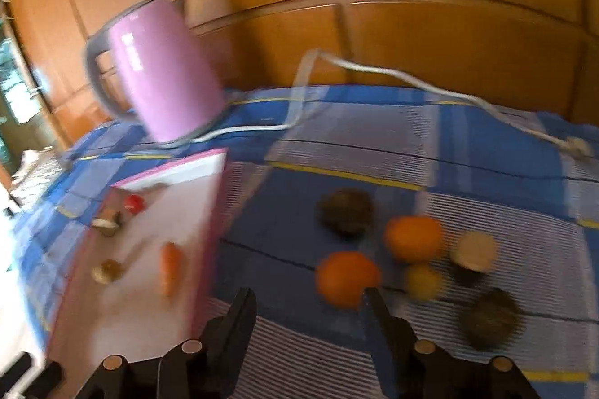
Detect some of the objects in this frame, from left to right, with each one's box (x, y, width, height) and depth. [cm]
1. red cherry tomato: [123, 194, 22, 21], 28.4 cm
2. orange carrot: [159, 242, 24, 58], 21.4 cm
3. orange fruit: [316, 252, 65, 56], 16.5 cm
4. dark brown mushroom: [317, 188, 57, 51], 21.2 cm
5. orange fruit: [384, 216, 61, 47], 17.8 cm
6. small yellow fruit: [405, 263, 40, 38], 16.4 cm
7. dark brown mushroom: [460, 288, 63, 63], 13.2 cm

